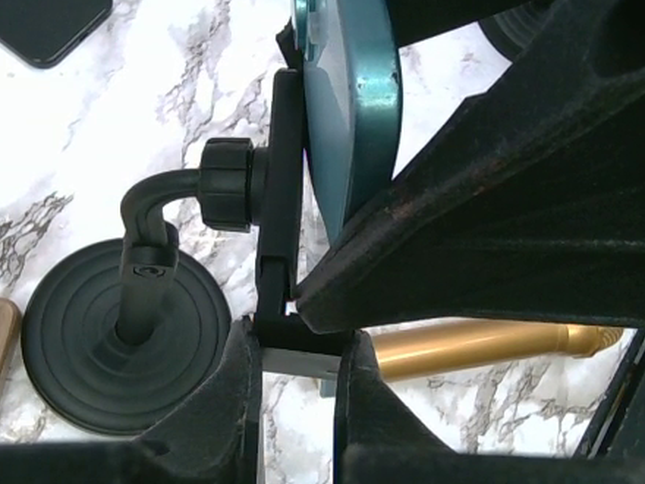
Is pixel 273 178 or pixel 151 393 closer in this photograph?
pixel 273 178

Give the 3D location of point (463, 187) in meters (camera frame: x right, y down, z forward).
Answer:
(0.019, -0.007, 0.077)

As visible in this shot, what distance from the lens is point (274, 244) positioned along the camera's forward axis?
0.449ft

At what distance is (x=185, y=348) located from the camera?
1.079ft

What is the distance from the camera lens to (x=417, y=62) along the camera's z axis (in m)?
0.458

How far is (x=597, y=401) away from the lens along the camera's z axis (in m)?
0.436

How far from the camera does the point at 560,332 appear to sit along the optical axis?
1.290 feet

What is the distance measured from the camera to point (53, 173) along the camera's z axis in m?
0.342

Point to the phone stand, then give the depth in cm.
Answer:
(141, 323), 28.1 cm

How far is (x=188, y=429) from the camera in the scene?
0.083m

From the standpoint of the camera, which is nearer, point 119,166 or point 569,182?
point 569,182

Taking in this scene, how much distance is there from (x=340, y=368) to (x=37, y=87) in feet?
1.043

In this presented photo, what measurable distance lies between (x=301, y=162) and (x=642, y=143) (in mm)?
86

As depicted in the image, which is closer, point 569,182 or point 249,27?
point 569,182

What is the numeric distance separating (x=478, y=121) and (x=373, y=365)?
58 mm

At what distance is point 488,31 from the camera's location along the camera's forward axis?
0.489 meters

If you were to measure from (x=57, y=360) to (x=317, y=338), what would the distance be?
0.745 ft

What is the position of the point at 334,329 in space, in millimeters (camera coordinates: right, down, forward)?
(3, 18, 116)
